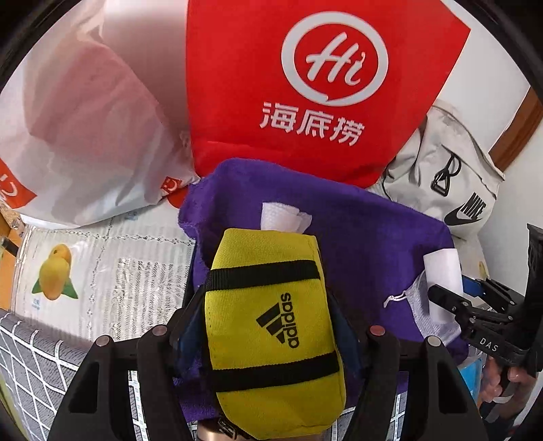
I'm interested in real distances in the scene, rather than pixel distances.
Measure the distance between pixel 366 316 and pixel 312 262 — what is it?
128 millimetres

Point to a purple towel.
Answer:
[367, 237]

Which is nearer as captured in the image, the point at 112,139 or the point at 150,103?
the point at 112,139

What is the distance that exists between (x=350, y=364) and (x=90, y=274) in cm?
22.3

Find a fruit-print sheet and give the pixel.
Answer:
(85, 271)

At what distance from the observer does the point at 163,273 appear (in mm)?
170

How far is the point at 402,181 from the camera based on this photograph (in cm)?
24.5

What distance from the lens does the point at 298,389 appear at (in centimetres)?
7.4

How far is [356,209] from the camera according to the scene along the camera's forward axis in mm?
225

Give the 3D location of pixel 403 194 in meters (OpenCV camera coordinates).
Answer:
(0.194, -0.058, 0.250)

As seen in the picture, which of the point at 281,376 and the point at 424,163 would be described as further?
the point at 424,163

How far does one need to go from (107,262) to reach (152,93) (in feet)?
0.560

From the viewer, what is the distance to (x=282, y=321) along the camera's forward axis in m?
0.089

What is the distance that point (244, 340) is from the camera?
0.085m

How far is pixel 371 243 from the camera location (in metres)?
0.223

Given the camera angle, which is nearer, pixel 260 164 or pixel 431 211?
pixel 260 164

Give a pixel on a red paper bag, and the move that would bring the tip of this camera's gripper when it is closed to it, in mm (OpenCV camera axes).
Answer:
(305, 88), offset (31, -151, 3)

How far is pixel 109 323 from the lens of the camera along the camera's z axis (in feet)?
0.441

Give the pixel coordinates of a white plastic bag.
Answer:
[78, 129]

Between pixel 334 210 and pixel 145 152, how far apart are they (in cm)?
20.3

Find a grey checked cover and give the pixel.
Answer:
(31, 363)

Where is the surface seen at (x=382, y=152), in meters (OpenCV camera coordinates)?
(0.125, -0.091, 0.190)
